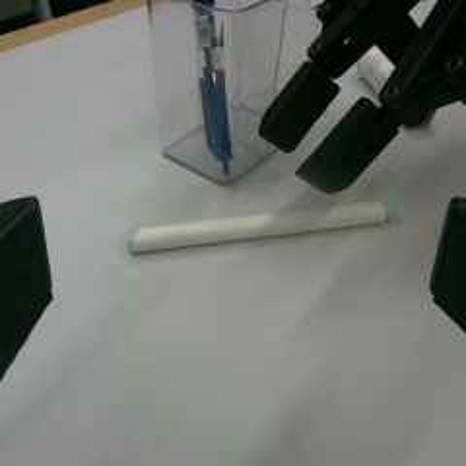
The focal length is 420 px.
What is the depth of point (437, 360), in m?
0.18
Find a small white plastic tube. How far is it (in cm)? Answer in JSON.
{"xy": [179, 235], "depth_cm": 22.0}
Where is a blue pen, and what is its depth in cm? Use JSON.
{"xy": [210, 41], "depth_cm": 20.4}
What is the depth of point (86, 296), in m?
0.21
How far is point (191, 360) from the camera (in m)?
0.18
